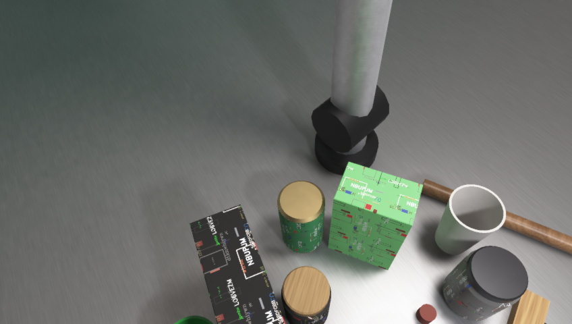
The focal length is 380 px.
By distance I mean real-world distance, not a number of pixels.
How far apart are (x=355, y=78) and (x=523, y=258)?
38.0 centimetres

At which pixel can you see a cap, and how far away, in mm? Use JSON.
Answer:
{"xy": [425, 314], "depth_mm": 517}

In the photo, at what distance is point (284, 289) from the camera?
46.2 centimetres

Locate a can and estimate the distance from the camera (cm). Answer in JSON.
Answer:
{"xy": [301, 215], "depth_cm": 50.1}

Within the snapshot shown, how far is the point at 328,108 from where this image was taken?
575mm

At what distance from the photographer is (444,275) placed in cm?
56.8

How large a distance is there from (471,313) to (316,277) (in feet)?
0.72

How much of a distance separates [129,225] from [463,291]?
522 millimetres

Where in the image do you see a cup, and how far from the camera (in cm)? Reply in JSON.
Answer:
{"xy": [473, 214], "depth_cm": 56.3}

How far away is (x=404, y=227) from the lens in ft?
1.47

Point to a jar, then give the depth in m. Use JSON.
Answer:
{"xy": [306, 296], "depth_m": 0.456}

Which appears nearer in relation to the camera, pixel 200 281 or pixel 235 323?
pixel 235 323

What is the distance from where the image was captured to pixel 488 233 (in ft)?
1.61

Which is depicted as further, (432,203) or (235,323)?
(432,203)

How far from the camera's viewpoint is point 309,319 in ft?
1.51

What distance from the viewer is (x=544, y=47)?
0.83 metres

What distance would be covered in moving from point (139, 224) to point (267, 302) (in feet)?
1.21

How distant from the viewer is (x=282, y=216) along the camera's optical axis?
0.51 m

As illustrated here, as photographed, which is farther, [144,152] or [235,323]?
[144,152]

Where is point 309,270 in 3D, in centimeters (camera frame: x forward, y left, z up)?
(47.4, -3.0, -13.7)

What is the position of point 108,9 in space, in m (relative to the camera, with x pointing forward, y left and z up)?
(0.997, 0.470, 0.404)
